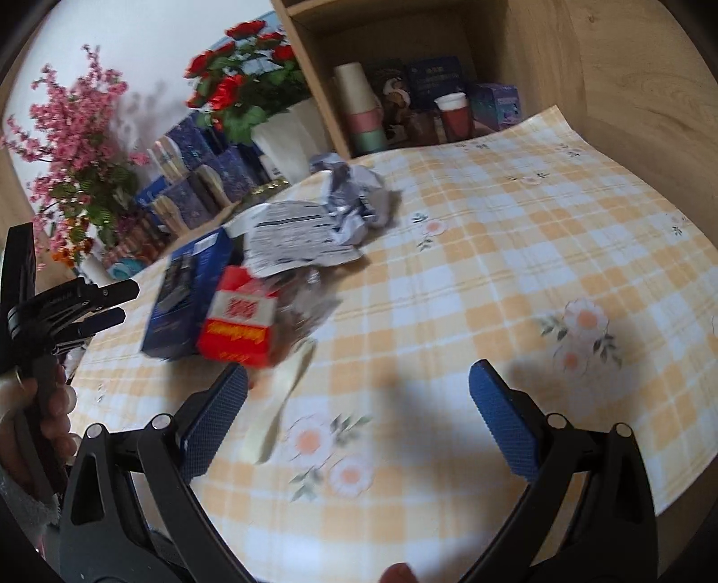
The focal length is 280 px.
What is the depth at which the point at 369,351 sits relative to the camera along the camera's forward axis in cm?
20.2

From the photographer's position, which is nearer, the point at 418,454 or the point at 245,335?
the point at 418,454

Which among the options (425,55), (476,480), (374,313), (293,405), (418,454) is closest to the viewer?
(476,480)

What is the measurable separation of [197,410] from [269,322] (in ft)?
0.47

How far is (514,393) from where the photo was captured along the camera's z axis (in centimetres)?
8.0

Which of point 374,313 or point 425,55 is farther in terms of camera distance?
point 425,55

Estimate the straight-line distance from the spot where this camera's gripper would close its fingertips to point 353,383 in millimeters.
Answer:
66

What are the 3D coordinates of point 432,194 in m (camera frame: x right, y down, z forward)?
(0.092, -0.118, 0.331)

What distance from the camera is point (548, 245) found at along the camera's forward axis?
0.21 metres

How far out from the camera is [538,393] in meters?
0.13

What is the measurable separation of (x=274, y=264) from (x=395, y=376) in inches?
5.73

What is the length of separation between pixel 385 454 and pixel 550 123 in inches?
23.56

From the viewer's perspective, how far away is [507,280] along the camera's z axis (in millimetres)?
202

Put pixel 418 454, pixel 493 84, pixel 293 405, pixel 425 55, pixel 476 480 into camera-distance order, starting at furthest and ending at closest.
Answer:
pixel 425 55 > pixel 493 84 > pixel 293 405 > pixel 418 454 > pixel 476 480

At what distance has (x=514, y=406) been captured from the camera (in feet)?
0.24

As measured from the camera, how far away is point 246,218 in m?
0.36

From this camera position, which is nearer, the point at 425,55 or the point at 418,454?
the point at 418,454

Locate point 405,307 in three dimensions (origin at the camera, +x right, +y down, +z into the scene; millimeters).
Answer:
(37, 16, 221)

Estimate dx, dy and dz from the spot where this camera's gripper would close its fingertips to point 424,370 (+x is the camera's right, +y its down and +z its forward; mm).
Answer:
(42, 19, 47)

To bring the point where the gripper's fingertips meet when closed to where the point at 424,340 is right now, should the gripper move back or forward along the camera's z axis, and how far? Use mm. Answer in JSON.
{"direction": "forward", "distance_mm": 64}

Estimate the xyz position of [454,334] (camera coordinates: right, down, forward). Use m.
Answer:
(0.067, 0.033, 0.186)

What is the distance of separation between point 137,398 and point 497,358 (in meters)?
0.40

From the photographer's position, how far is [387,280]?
0.822 feet

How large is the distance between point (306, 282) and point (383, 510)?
187 mm

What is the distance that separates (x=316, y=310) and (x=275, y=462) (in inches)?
5.19

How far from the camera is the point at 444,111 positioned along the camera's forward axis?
45.2 centimetres

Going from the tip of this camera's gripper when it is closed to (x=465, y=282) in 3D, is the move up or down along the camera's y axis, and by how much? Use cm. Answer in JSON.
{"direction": "up", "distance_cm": 4.1}
